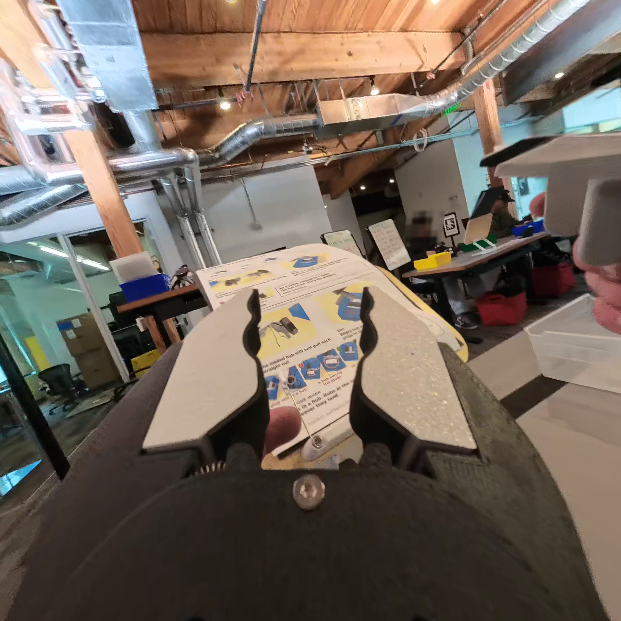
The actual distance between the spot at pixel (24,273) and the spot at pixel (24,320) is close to 2.8 feet.
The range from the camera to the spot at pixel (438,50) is 10.9 feet.
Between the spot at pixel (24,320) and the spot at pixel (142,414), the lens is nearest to the spot at pixel (142,414).
